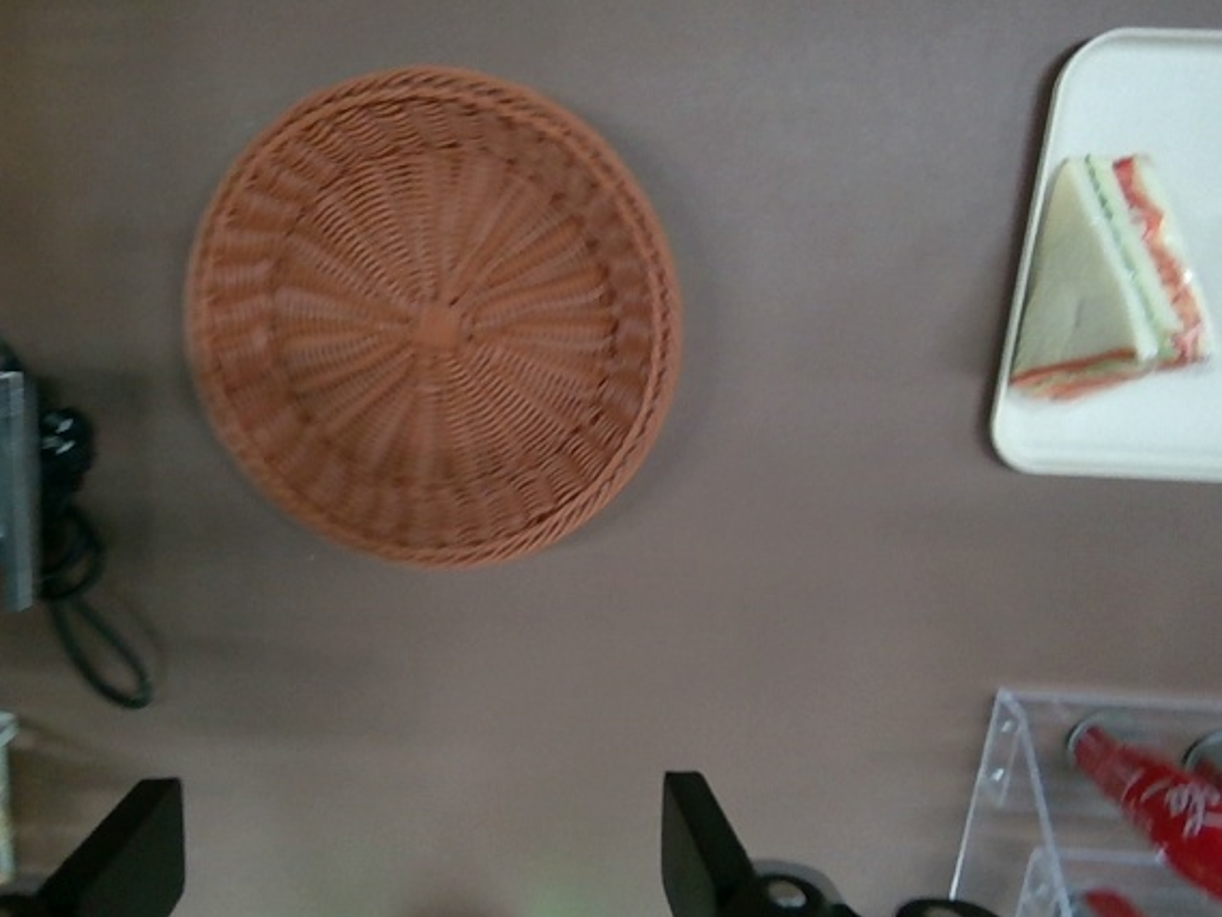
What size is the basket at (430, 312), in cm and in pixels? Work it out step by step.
Real size ≈ 29.2 cm
Edge pixels: (433, 69), (433, 563)
Size in the image = 563 - 69 = 494 px
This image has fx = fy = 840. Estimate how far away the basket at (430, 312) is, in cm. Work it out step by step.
Depth = focal length * real size / size in the image = 840 * 29.2 / 494 = 49.7 cm
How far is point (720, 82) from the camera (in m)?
0.499
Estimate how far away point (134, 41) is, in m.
0.506
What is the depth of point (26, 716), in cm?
63.9
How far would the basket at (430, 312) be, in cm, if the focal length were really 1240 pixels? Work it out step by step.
Depth = focal length * real size / size in the image = 1240 * 29.2 / 494 = 73.3 cm
